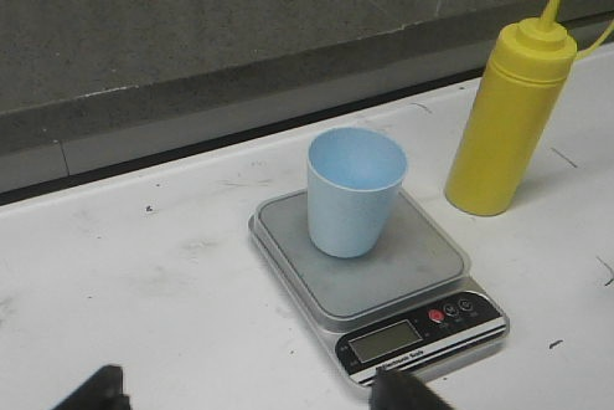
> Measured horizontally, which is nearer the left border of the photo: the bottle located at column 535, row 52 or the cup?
The cup.
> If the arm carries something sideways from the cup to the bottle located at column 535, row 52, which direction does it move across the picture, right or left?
Right.
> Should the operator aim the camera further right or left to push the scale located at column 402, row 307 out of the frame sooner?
Left.
